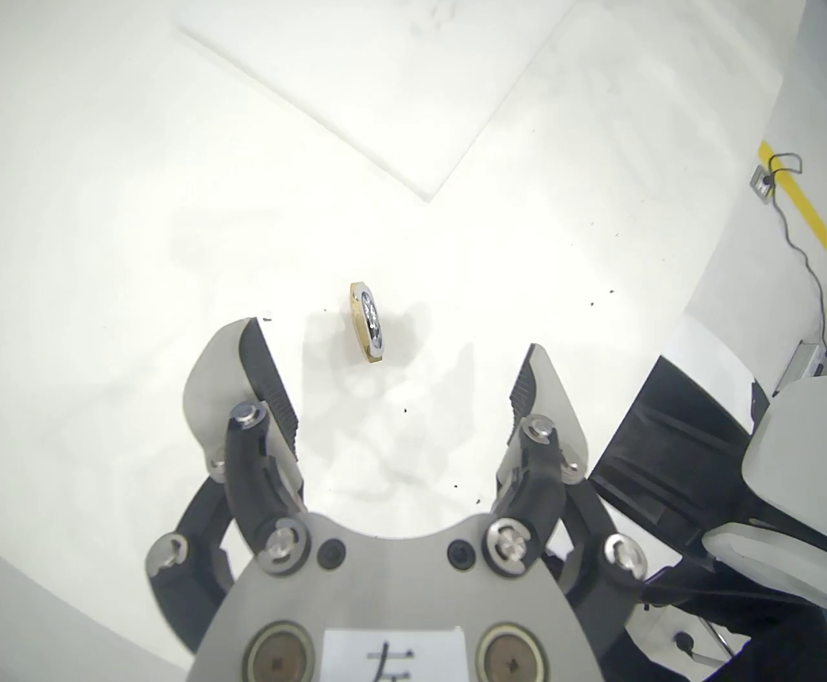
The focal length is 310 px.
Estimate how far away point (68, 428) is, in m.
0.175
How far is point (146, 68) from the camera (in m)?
0.174
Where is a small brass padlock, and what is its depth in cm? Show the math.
Location: (367, 320)
Edge pixels: (356, 282), (376, 361)
Size in the image = sqrt((376 - 356)^2 + (361 - 282)^2) = 81 px
Actual size: about 4.7 cm
Distance = focal length * actual size / size in the image = 310 * 4.7 / 81 = 18.0 cm
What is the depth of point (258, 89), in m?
0.186
